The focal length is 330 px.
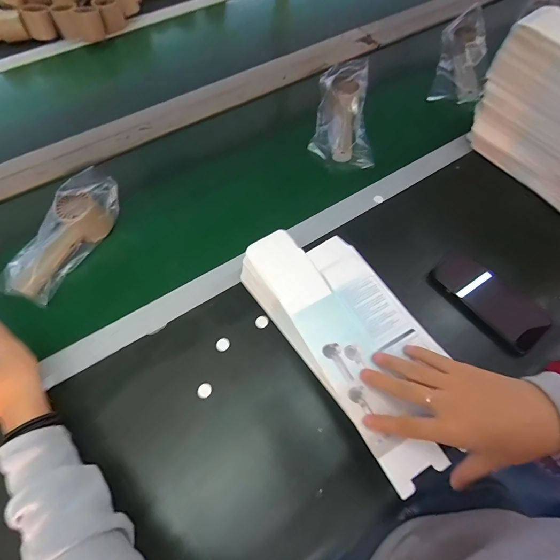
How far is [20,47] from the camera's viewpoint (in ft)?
2.579

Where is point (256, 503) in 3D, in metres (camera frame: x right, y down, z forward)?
(-0.027, 0.255, 0.381)

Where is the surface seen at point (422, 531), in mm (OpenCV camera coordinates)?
(164, 288, 382)

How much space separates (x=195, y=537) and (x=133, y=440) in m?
0.123

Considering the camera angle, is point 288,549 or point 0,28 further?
point 0,28

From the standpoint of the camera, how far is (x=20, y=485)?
0.296m

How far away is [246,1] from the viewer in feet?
3.017

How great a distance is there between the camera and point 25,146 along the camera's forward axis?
104.6cm

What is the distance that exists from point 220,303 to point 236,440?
6.64 inches

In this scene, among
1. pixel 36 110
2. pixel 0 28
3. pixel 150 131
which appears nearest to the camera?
pixel 150 131

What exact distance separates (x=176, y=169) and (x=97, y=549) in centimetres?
65.2

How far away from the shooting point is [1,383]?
0.342 meters

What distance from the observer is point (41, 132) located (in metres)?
1.021

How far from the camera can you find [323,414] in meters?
0.406

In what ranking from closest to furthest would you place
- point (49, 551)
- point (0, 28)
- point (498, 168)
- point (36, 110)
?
1. point (49, 551)
2. point (498, 168)
3. point (0, 28)
4. point (36, 110)

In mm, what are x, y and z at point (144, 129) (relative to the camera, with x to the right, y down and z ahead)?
(-256, -284, 630)

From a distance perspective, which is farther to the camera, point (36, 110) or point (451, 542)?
point (36, 110)

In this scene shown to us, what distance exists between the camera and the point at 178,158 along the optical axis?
724mm

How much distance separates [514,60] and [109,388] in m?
0.667

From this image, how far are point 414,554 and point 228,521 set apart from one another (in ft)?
0.680

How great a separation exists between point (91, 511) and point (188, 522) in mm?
112

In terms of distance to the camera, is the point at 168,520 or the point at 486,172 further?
the point at 486,172

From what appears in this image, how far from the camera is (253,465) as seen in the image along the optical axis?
396mm
